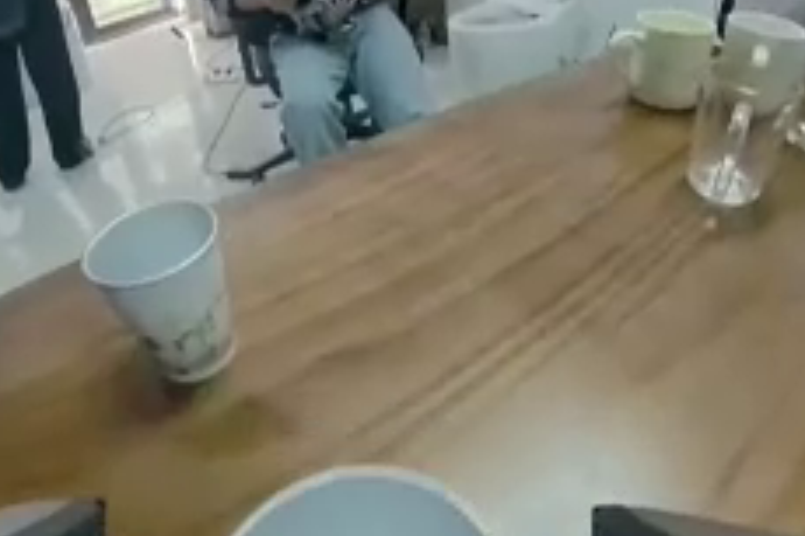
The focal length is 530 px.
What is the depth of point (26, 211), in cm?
208.7
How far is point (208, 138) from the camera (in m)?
2.39
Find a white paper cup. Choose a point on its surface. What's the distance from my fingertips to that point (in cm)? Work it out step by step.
Where the fingertips would meet: pixel (307, 503), depth ≈ 10.7 cm
White paper cup: pixel (173, 320), depth ≈ 26.7 cm
Ahead = object depth − fingertip depth = 26.7 − 10.7 = 16.0 cm
Right of the fingertips ≈ -8.0 cm
Down from the fingertips ≈ -1.9 cm
Total distance = √(ahead² + right² + down²) = √(16.0² + (-8.0)² + (-1.9)²) = 18.0 cm
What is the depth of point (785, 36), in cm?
40.3
